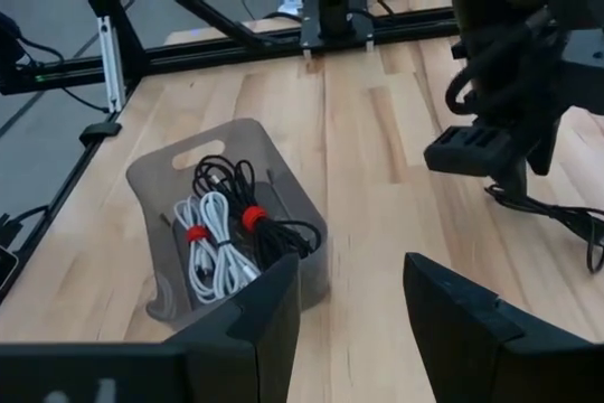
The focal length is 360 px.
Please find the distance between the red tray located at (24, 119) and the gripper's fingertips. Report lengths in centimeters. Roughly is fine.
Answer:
This image doesn't seem to have a red tray in it.
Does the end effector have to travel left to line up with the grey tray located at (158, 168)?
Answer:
yes
